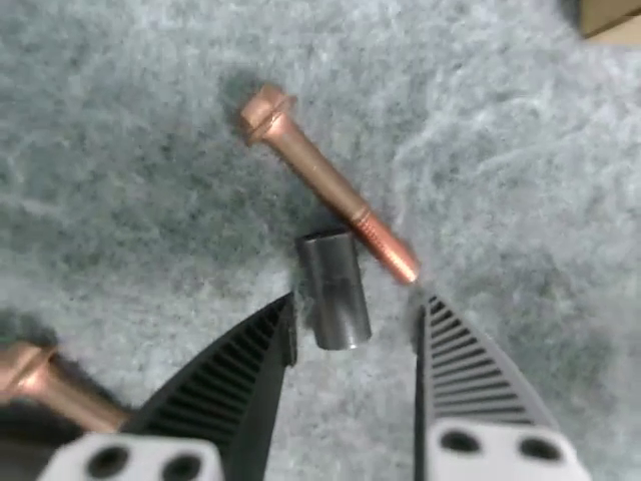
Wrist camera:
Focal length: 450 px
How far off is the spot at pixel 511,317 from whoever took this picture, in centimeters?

15.4cm

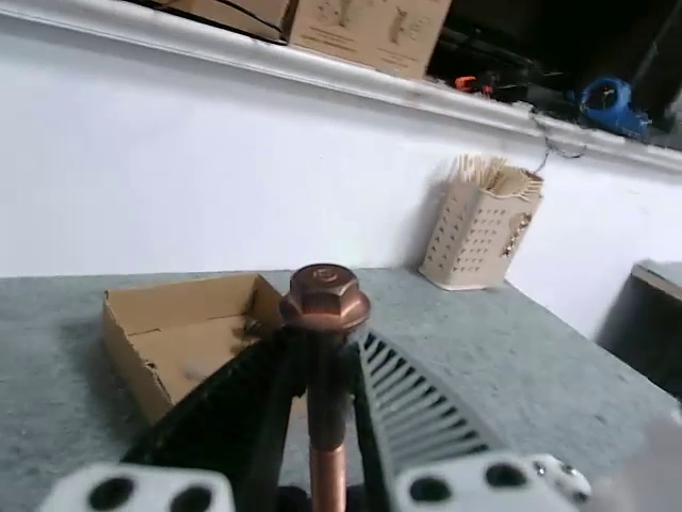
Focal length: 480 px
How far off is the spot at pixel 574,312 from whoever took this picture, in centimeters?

112.4cm

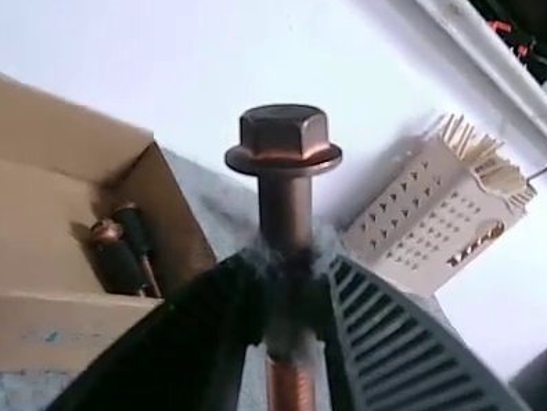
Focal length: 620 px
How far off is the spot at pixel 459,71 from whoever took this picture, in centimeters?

61.7cm

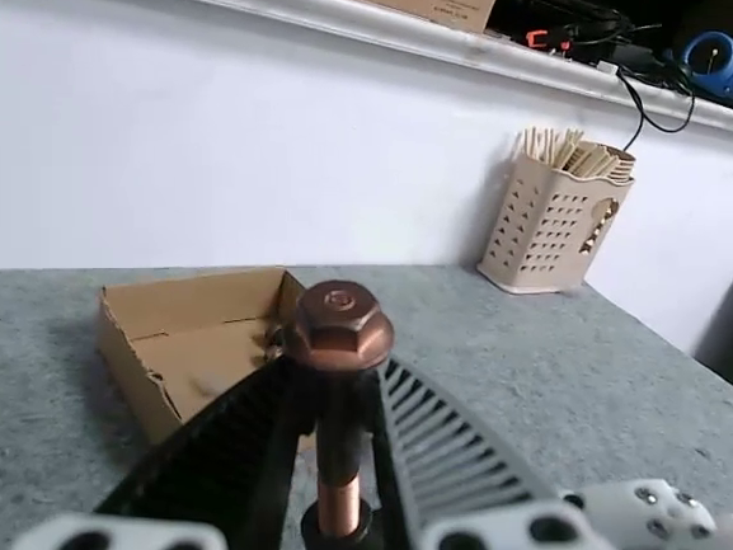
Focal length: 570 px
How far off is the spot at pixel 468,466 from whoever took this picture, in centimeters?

8.5cm

